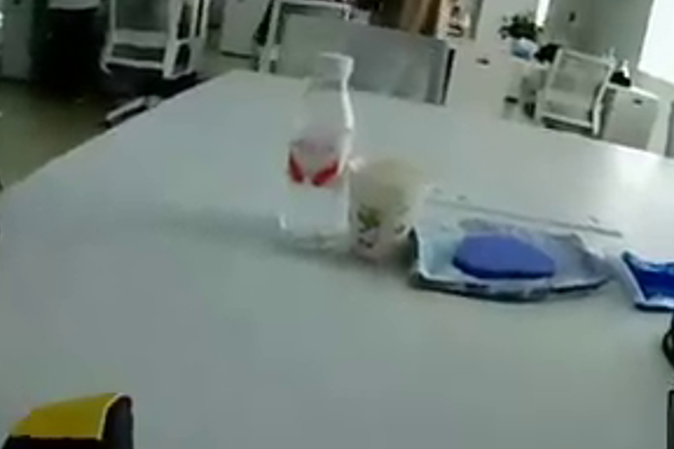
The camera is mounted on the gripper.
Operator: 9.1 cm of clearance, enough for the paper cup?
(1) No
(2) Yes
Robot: (2)
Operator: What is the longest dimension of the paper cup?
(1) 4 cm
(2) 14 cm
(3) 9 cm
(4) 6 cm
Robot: (3)
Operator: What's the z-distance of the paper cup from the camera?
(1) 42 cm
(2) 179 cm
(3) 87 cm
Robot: (1)
